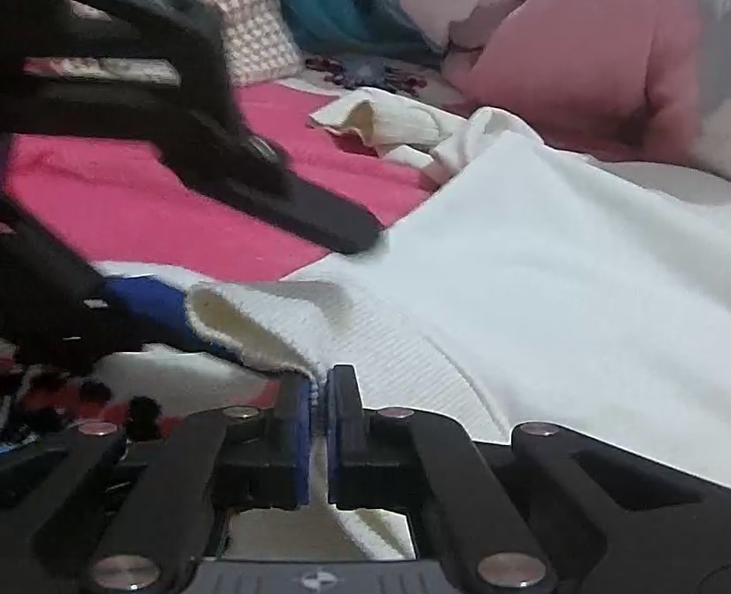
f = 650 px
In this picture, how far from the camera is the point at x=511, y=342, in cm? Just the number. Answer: 26.2
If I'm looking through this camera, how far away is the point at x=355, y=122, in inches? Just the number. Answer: 17.0
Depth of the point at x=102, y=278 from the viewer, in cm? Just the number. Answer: 18.9
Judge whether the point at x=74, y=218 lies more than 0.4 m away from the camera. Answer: no
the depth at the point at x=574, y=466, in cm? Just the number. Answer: 8.0
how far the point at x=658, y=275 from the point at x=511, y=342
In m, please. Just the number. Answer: 0.135
